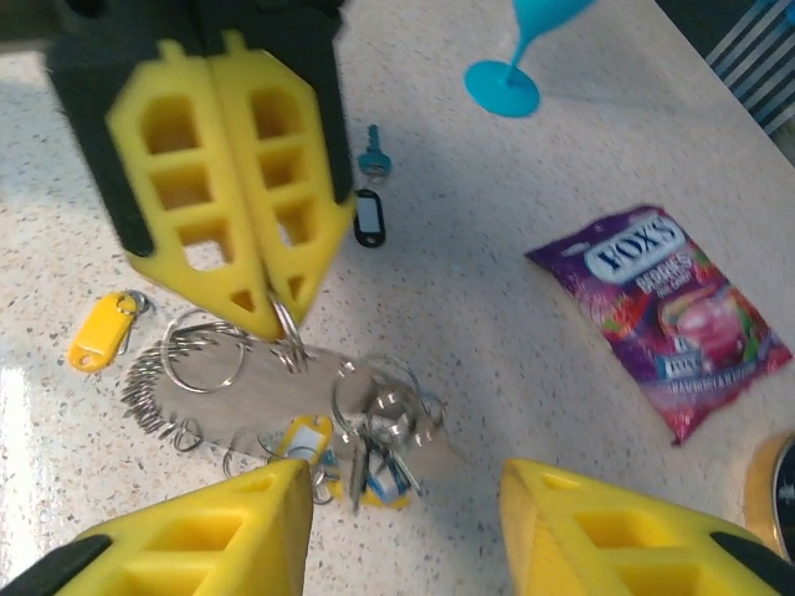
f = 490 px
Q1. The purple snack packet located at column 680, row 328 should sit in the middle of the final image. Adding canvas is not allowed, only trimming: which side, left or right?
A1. left

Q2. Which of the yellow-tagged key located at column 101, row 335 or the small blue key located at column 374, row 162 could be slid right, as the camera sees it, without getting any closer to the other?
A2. the small blue key

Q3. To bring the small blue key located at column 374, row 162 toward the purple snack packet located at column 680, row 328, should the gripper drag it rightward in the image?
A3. yes

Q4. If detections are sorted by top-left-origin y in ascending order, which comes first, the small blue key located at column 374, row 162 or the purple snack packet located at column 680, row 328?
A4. the small blue key

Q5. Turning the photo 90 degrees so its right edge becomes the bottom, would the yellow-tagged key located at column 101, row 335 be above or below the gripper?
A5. above

